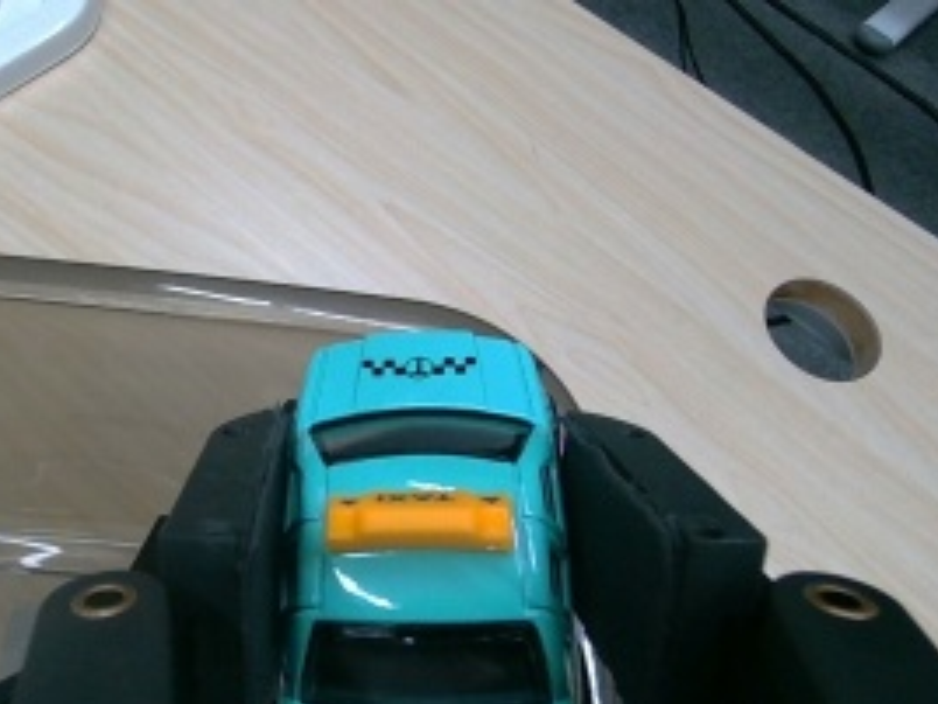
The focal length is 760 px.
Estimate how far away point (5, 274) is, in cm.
14.3
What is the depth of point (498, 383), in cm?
9.6
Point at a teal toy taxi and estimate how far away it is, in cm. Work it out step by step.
Position in the image: (428, 695)
Edge pixels: (295, 570), (565, 570)
Size in the image = 565 - 295 = 270 px
Actual size ≈ 2.9 cm
Depth = focal length × actual size / size in the image = 760 × 2.9 / 270 = 8.2 cm
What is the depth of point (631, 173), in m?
0.344
